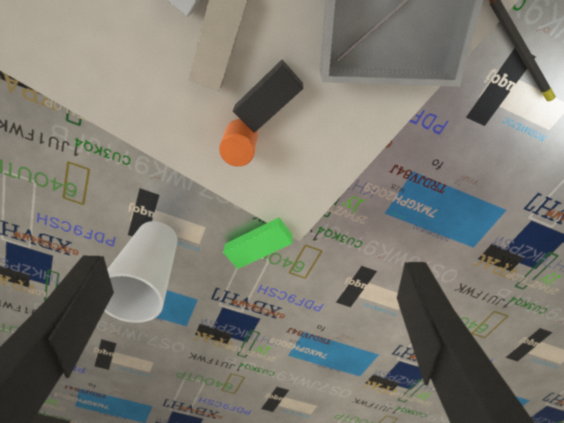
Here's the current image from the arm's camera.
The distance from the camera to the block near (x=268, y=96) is 35.0cm.
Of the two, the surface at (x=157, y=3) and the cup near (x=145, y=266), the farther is the cup near (x=145, y=266).
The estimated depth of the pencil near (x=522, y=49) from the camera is 33.7cm.
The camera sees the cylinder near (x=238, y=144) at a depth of 35.5cm.
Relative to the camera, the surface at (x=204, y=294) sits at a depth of 51.8cm.
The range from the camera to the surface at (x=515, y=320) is 53.0cm.
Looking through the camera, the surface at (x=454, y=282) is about 49.6cm away.
